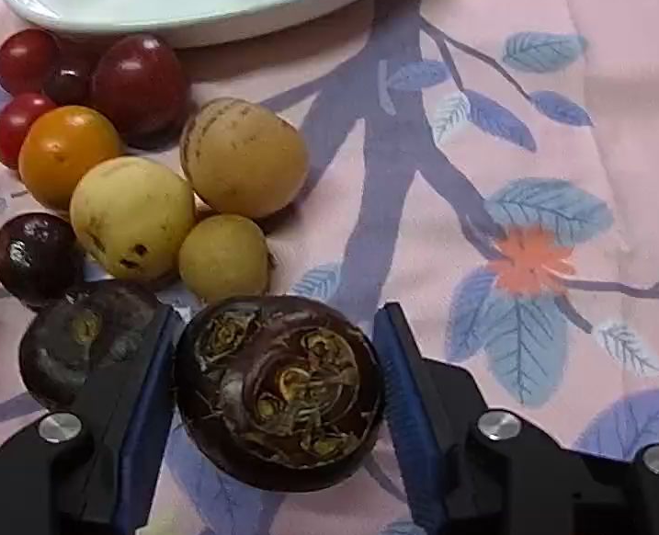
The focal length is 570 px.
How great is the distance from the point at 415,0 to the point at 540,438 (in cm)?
22.6

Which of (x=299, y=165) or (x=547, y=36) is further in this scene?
(x=547, y=36)

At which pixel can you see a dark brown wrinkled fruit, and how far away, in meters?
(278, 391), 0.104 meters

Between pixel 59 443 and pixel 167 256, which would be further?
pixel 167 256

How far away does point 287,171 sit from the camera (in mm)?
168

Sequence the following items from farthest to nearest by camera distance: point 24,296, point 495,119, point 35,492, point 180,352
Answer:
1. point 495,119
2. point 24,296
3. point 180,352
4. point 35,492

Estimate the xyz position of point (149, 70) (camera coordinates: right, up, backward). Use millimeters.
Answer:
(-65, 71, -189)

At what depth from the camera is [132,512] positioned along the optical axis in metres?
0.074

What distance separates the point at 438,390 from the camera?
9.6 cm

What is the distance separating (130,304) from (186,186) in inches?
1.65

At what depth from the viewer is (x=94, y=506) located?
2.69 inches

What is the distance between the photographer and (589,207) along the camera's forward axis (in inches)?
6.93

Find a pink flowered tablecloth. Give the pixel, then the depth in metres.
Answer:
(612,129), 0.196 metres

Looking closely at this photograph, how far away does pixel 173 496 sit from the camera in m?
0.142

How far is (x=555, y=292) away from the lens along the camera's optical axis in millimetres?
162

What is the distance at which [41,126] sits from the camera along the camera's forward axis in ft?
0.569

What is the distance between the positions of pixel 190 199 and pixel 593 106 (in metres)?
0.158

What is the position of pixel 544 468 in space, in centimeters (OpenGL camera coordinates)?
(3.1, -2.9, -7.3)

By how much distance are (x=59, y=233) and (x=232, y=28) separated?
106 mm
